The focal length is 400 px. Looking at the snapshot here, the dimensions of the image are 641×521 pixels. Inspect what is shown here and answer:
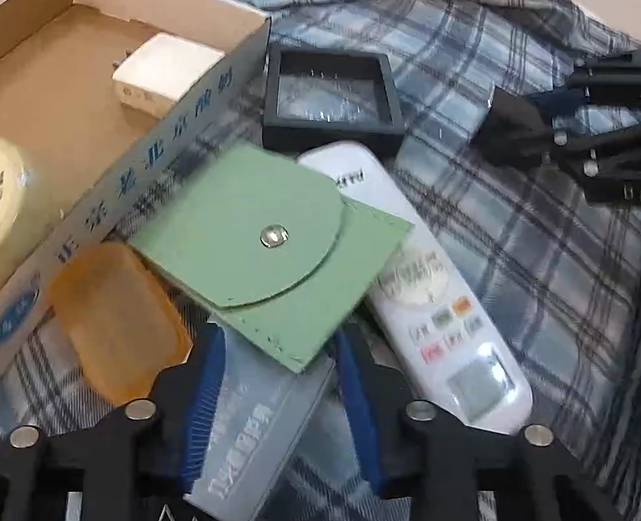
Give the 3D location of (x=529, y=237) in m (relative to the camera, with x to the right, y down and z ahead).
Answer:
(0.107, -0.010, 0.184)

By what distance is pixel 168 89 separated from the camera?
17.2 centimetres

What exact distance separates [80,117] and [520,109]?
0.24m

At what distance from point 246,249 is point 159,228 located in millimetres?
38

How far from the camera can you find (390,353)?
5.82 inches

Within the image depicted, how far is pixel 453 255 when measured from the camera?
0.569 ft

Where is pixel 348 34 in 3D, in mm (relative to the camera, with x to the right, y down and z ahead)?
(22, -154, 242)

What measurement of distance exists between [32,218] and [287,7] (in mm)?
235

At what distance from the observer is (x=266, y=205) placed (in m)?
0.15

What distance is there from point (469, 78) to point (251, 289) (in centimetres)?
20.8

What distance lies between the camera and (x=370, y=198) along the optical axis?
0.542 ft

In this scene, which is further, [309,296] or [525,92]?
[525,92]

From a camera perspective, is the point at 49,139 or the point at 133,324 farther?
the point at 49,139

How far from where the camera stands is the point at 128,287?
0.13 metres

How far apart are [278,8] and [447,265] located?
22.3 centimetres

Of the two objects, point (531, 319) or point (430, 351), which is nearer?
point (430, 351)

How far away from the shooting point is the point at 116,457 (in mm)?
60

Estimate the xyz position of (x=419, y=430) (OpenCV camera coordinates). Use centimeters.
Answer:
(2.0, 3.4, 7.4)

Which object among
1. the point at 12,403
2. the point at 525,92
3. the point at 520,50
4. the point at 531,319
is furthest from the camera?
the point at 520,50

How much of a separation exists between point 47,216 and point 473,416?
0.17 meters

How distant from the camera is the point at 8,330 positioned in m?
0.12

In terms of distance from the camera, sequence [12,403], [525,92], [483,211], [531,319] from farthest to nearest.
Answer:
[525,92] → [483,211] → [531,319] → [12,403]

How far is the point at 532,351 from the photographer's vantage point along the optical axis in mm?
157
